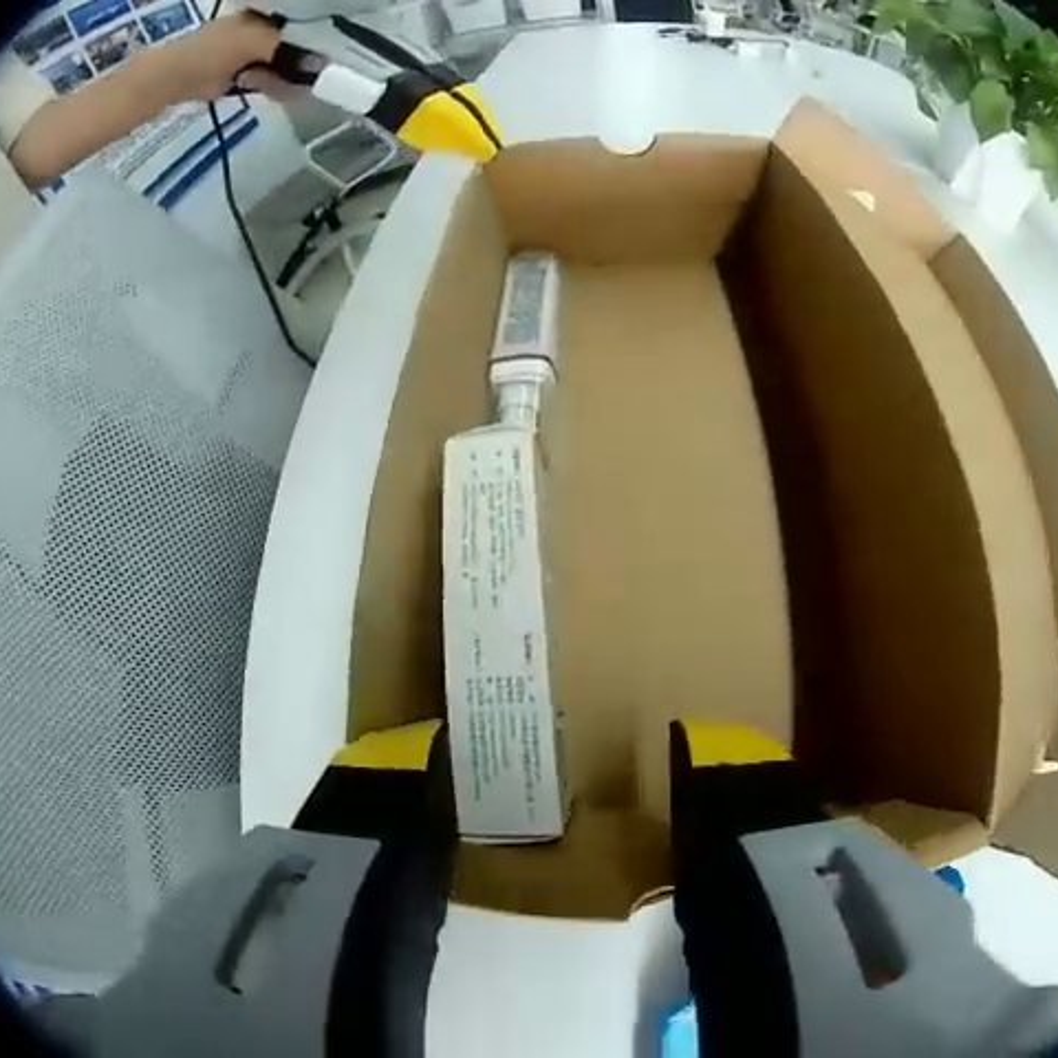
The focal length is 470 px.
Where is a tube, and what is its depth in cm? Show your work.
Position in the image: (527, 314)
Edge pixels: (497, 340), (557, 342)
Apparent span = sqrt((557 - 497)^2 + (342 - 340)^2) = 60 px
Real span: about 2.7 cm
Depth = focal length * real span / apparent span = 470 * 2.7 / 60 = 21.1 cm
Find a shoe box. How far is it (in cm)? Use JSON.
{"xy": [730, 508], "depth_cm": 18.2}
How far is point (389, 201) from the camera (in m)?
1.613
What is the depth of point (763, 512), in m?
0.179
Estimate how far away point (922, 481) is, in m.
0.103
